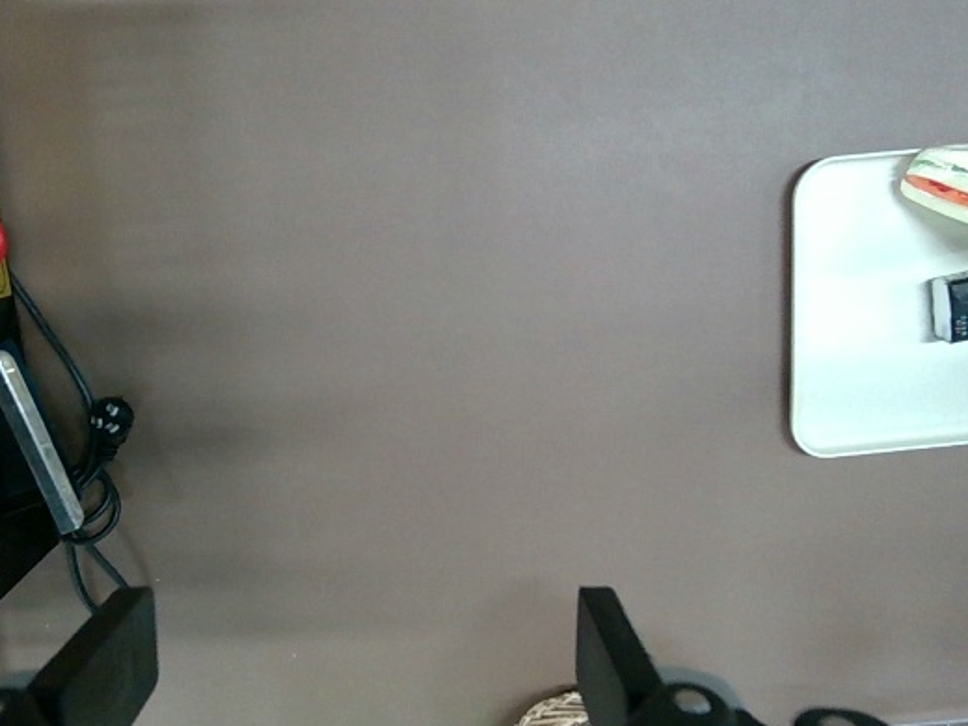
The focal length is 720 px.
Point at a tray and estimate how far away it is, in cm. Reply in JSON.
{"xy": [881, 386], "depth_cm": 62.2}
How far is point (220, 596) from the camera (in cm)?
65.7
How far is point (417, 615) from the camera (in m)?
0.664
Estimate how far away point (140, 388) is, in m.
0.615
